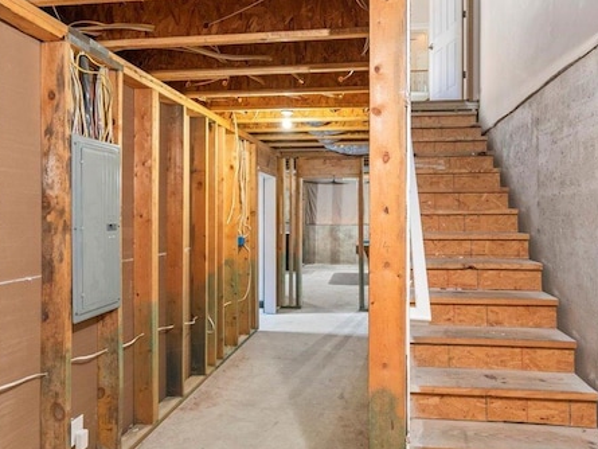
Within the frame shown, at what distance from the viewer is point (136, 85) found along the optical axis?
8.67 feet

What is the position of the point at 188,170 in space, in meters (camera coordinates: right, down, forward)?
(-0.77, -0.38, 3.20)

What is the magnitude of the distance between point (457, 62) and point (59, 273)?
15.8 feet

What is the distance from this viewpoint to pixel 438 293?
249 cm

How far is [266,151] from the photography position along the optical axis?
5.46 m

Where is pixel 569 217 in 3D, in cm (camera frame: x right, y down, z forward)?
(139, -4, 215)

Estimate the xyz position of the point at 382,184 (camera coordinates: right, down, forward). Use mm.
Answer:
(301, -141, 1548)

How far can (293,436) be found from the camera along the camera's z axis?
258cm

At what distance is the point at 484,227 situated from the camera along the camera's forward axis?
9.88 feet

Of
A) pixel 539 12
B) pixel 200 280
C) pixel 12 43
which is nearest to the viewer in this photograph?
pixel 12 43

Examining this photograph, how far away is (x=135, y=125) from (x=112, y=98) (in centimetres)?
35

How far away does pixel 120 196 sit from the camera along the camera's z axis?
93.9 inches

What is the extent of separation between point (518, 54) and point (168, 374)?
11.2 feet

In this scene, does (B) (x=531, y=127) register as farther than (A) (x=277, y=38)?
Yes

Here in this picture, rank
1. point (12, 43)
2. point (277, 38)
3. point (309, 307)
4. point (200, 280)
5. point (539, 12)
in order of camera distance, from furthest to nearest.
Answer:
1. point (309, 307)
2. point (200, 280)
3. point (539, 12)
4. point (277, 38)
5. point (12, 43)

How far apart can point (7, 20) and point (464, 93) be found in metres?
4.51

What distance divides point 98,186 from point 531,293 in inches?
93.9

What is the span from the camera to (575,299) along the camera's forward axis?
2.07 metres

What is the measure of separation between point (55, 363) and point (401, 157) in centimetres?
168

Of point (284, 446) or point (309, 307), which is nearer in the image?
point (284, 446)

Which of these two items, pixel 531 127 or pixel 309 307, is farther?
pixel 309 307

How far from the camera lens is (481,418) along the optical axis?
6.28ft

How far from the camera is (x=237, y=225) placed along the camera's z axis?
4.40 m
